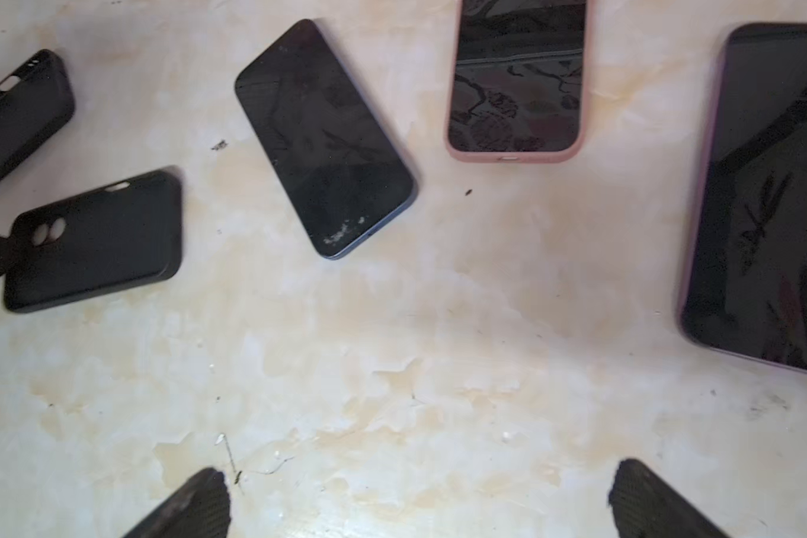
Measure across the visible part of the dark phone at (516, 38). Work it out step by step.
Physical span ≈ 7.0 cm
Edge pixels: (457, 36), (585, 42)
Span in pixels = √((585 - 457)² + (42 - 36)²) = 128 px
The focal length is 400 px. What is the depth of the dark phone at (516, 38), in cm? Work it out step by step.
Depth = focal length × physical span / span in pixels = 400 × 7.0 / 128 = 21.9 cm
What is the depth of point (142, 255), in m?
0.27
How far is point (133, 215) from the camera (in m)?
0.28
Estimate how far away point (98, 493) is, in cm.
25.0
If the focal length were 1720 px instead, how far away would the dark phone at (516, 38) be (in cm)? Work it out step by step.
Depth = focal length × physical span / span in pixels = 1720 × 7.0 / 128 = 94.1 cm
